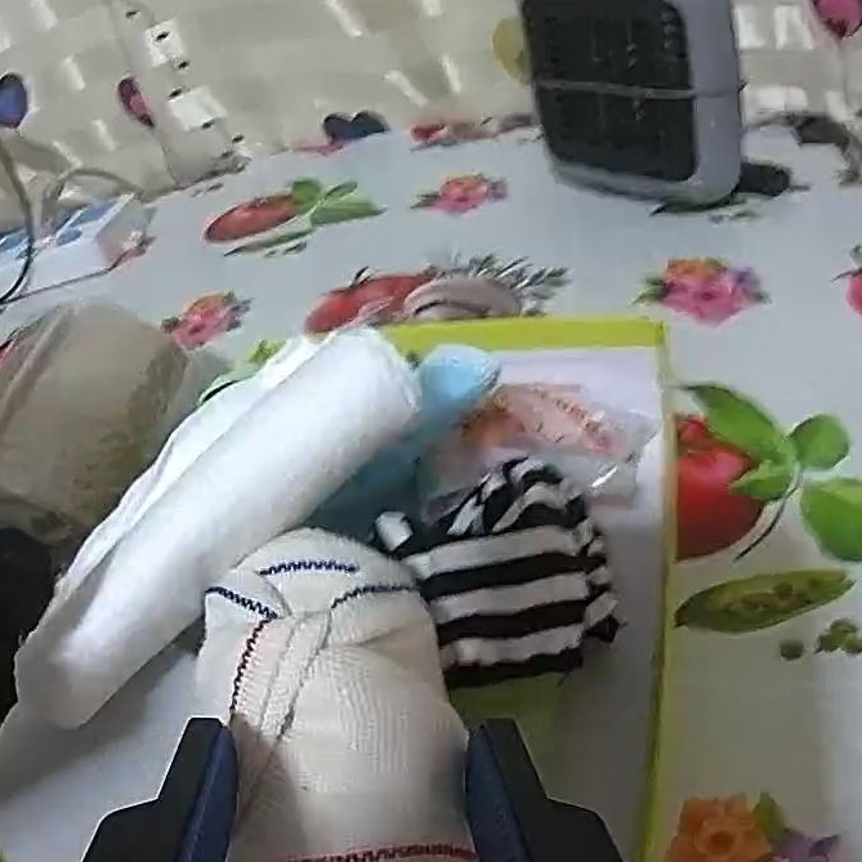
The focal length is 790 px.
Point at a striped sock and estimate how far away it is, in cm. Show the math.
Location: (517, 570)
Edge pixels: (468, 490), (554, 675)
Span in pixels = √((554 − 468)² + (675 − 490)²) = 204 px
Actual span ≈ 4.2 cm
Distance from the camera = focal length × actual span / span in pixels = 790 × 4.2 / 204 = 16.3 cm
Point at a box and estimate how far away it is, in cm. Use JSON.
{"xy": [659, 505], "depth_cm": 21.5}
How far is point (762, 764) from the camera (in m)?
0.167
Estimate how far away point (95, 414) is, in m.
0.267
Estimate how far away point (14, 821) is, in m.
0.156
